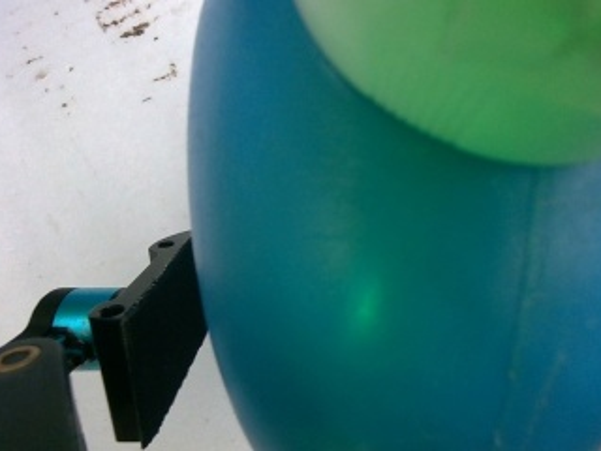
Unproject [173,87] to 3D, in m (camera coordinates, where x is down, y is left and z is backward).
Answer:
(-0.074, 0.067, -0.222)

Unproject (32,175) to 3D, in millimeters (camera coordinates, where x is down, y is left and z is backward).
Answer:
(-24, 131, -207)

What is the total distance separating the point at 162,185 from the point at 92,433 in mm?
114

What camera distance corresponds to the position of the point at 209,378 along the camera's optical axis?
183 mm

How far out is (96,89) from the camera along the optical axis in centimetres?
22.0

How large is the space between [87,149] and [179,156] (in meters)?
0.046

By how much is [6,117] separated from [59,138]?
0.029 meters

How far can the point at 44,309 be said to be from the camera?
0.256ft

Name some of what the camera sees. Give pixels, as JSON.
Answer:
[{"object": "blue plastic bottle", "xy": [434, 273]}]

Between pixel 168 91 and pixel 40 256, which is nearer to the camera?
pixel 40 256

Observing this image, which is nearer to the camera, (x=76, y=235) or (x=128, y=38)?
(x=76, y=235)

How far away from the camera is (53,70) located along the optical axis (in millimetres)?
222

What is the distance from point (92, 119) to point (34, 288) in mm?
88

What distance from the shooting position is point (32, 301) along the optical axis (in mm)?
191

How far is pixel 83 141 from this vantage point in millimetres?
212

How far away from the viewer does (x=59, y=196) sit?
20.4 centimetres

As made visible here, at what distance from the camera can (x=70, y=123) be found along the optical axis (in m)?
0.215
